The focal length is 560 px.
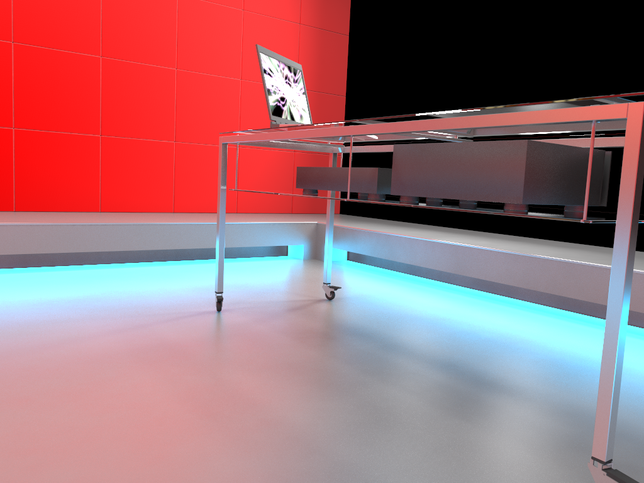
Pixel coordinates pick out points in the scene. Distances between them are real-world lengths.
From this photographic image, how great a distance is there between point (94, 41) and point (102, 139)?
62 cm

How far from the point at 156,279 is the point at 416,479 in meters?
2.04

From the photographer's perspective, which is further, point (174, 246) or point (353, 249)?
point (353, 249)

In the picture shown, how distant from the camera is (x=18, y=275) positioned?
2712mm

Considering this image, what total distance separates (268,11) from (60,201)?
2.07 metres

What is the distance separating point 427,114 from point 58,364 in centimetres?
116

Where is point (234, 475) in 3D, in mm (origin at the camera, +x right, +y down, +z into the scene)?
(-155, 414, 986)

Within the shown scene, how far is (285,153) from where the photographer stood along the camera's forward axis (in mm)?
4458

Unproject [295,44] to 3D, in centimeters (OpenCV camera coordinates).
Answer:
(-21, -155, 440)

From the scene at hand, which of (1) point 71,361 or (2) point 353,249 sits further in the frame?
(2) point 353,249

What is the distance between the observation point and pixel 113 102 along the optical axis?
3.66 metres

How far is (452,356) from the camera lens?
174cm

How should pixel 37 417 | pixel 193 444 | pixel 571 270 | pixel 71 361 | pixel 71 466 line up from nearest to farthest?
pixel 71 466, pixel 193 444, pixel 37 417, pixel 71 361, pixel 571 270

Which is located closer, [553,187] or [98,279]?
[553,187]

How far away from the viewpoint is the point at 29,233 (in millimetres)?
2736

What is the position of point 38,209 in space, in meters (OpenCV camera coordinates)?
(-1.76, -0.20, 3.47)

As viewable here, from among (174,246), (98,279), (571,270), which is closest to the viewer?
(571,270)

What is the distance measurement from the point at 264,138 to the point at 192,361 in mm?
757

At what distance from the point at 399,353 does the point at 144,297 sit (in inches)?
46.4

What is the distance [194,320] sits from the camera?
203cm

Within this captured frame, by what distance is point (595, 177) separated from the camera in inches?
55.3

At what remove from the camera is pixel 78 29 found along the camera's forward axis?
3.48 m

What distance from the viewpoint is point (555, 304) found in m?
2.56
